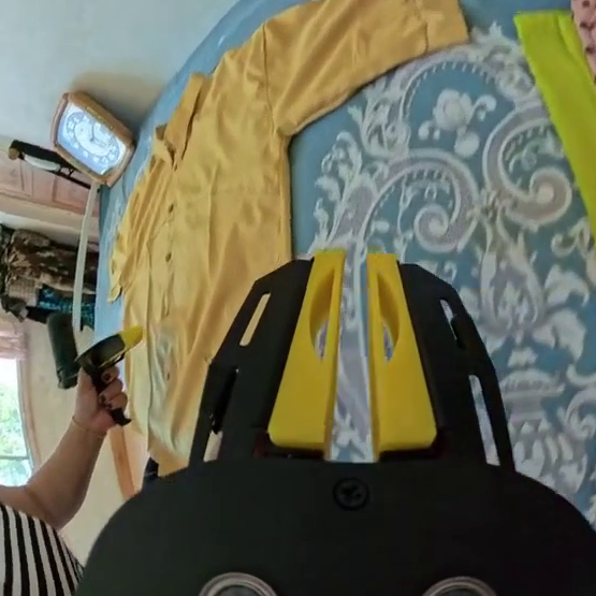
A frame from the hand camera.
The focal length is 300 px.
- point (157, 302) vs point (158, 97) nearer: point (157, 302)
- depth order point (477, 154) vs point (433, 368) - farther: point (477, 154)
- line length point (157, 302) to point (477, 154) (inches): 24
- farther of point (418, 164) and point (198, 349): point (198, 349)
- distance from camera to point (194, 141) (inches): 22
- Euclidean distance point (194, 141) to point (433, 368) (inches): 25
